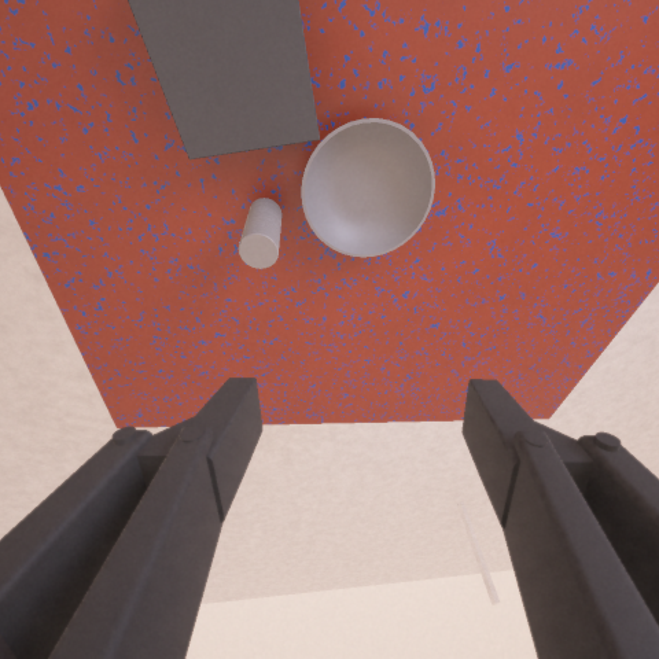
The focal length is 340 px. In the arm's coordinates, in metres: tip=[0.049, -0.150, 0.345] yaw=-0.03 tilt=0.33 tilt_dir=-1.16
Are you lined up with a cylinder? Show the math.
Cylinder: pixel (261, 234)
Going straight down, the gripper lands at: (319, 167)
Error right in the image ≈ -0.052 m
Error up in the image ≈ -0.031 m
Image right, in the arm's axes = (cos(yaw), sin(yaw)) = (cos(-0.03), sin(-0.03)) = (1.000, -0.030)
Image up, in the arm's axes = (-sin(yaw), cos(yaw)) = (0.030, 1.000)
Move = error right × image right + error up × image up = -0.052 × (1.000, -0.030) + (-0.031) × (0.030, 1.000) = (-0.053, -0.029) m
Goal = tip + move = (0.049, -0.150) + (-0.053, -0.029) = (-0.004, -0.179) m
Distance to move = √((-0.053)² + (-0.029)²) = 0.060 m
Lined up (within 0.02 m)? 0.060 ≥ 0.02, so no
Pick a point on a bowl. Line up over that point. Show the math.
Bowl: pixel (368, 187)
Going straight down, the gripper lands at: (319, 167)
Error right in the image ≈ 0.048 m
Error up in the image ≈ -0.024 m
Image right, in the arm's axes = (cos(yaw), sin(yaw)) = (cos(-0.03), sin(-0.03)) = (1.000, -0.030)
Image up, in the arm's axes = (-sin(yaw), cos(yaw)) = (0.030, 1.000)
Move = error right × image right + error up × image up = 0.048 × (1.000, -0.030) + (-0.024) × (0.030, 1.000) = (0.047, -0.025) m
Goal = tip + move = (0.049, -0.150) + (0.047, -0.025) = (0.096, -0.175) m
Distance to move = √(0.047² + (-0.025)²) = 0.053 m
Lined up before the move (within 0.02 m)? 0.053 ≥ 0.02, so no
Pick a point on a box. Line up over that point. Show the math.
Box: pixel (231, 72)
Going straight down, the gripper lands at: (319, 167)
Error right in the image ≈ -0.059 m
Error up in the image ≈ 0.072 m
Image right, in the arm's axes = (cos(yaw), sin(yaw)) = (cos(-0.03), sin(-0.03)) = (1.000, -0.030)
Image up, in the arm's axes = (-sin(yaw), cos(yaw)) = (0.030, 1.000)
Move = error right × image right + error up × image up = -0.059 × (1.000, -0.030) + 0.072 × (0.030, 1.000) = (-0.057, 0.074) m
Goal = tip + move = (0.049, -0.150) + (-0.057, 0.074) = (-0.008, -0.076) m
Distance to move = √((-0.057)² + 0.074²) = 0.093 m
Lined up before the move (within 0.02 m)? 0.093 ≥ 0.02, so no
